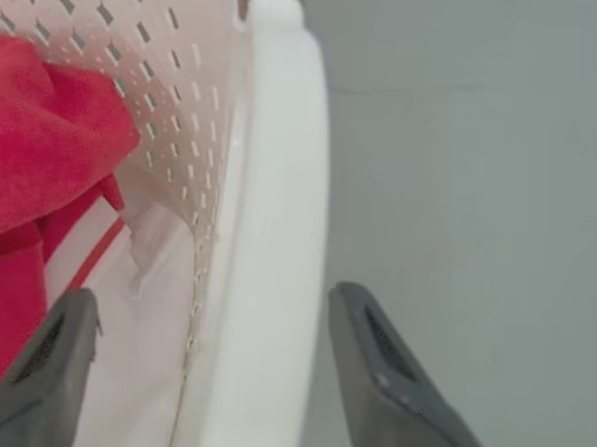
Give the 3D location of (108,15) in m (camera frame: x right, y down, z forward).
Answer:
(-0.050, -0.055, 0.145)

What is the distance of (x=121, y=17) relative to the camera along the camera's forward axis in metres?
0.142

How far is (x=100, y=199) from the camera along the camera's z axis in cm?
15.9

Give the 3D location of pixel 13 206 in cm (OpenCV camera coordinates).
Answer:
(-7.1, -0.4, 13.6)

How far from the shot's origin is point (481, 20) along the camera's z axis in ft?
0.883

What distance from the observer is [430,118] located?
10.01 inches

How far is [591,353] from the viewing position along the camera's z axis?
0.241 metres

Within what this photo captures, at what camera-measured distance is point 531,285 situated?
0.803 feet

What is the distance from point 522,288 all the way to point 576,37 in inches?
4.63

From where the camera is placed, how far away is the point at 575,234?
253 millimetres

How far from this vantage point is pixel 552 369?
0.775 ft

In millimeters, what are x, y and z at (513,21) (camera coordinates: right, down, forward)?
(95, -90, 272)

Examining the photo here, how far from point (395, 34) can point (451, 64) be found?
2.8 cm

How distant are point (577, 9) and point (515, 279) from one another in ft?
0.422

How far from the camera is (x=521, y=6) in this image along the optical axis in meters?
0.273
